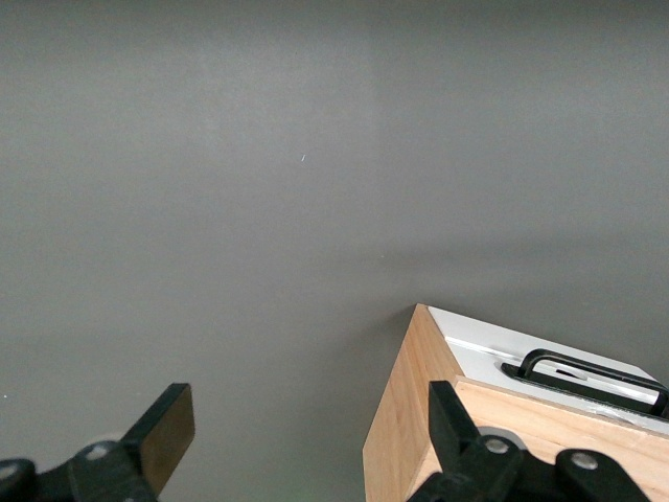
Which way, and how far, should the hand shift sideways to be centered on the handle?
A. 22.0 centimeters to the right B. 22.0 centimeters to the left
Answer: A
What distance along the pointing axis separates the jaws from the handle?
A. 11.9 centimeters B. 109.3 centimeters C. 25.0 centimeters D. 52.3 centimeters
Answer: C
